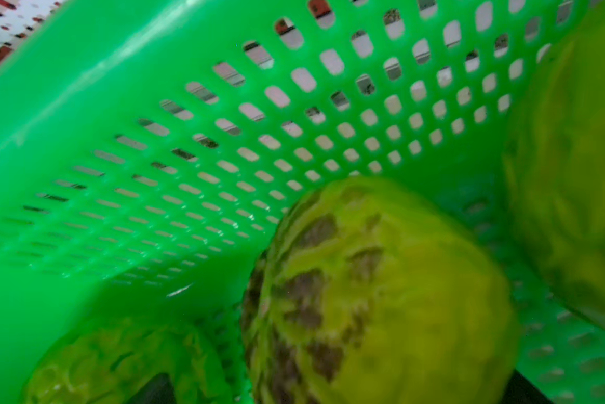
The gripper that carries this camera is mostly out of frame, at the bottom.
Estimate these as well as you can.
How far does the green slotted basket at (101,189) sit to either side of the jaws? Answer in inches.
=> Left 2.4 in
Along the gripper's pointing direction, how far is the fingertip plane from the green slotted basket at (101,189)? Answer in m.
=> 0.022 m
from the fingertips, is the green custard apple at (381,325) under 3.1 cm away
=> No
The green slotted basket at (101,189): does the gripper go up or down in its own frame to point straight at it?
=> Up
